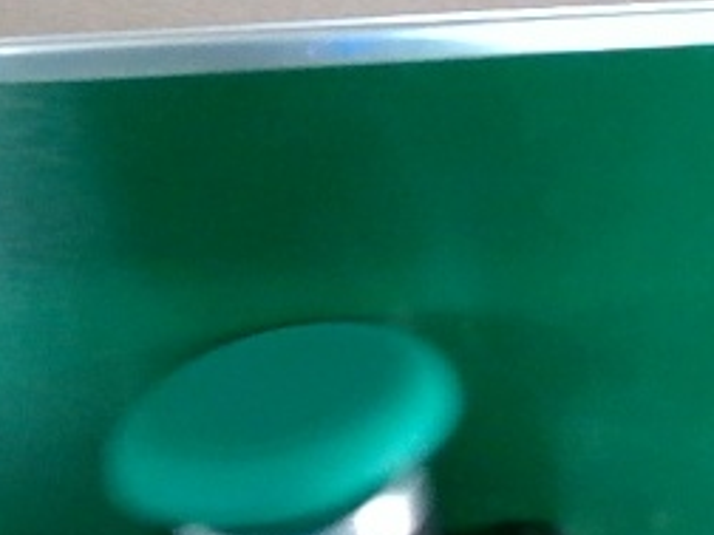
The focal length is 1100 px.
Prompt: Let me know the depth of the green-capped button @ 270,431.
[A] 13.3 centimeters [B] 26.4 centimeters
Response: [A] 13.3 centimeters

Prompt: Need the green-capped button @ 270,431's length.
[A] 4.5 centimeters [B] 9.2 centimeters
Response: [A] 4.5 centimeters

